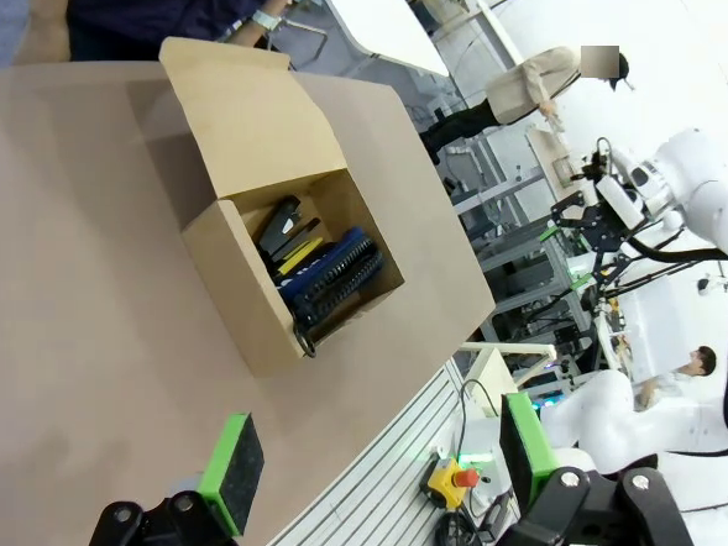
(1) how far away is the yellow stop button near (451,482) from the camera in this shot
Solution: 81.0 centimetres
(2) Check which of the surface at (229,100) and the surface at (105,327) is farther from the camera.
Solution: The surface at (229,100)
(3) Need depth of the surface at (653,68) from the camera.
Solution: 296.1 centimetres
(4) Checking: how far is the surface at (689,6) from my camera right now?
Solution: 258.4 centimetres
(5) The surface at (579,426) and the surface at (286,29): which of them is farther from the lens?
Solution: The surface at (286,29)
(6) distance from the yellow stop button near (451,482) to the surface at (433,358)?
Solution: 27.3 centimetres
